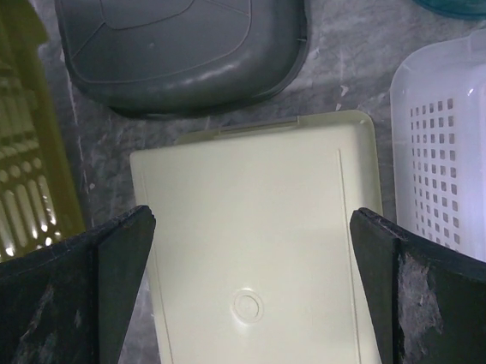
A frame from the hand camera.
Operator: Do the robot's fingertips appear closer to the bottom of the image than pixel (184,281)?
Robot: No.
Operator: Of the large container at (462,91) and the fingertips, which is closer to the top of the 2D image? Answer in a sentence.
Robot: The large container at (462,91) is nearer the top of the 2D image than the fingertips.
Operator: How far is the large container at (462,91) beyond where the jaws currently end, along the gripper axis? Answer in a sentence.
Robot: Only counting the approach direction, the large container at (462,91) is forward of the fingertip plane by 6.9 centimeters.
